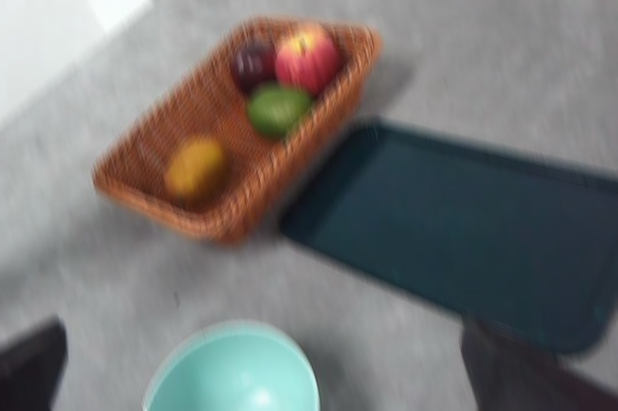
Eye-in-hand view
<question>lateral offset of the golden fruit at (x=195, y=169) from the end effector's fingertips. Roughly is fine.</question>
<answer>66 millimeters to the left</answer>
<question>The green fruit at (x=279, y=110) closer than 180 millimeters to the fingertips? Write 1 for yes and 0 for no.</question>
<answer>0</answer>
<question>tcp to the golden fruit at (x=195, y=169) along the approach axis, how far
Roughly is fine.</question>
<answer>385 millimeters</answer>
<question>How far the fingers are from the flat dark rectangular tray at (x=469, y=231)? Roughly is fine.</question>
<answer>351 millimeters</answer>
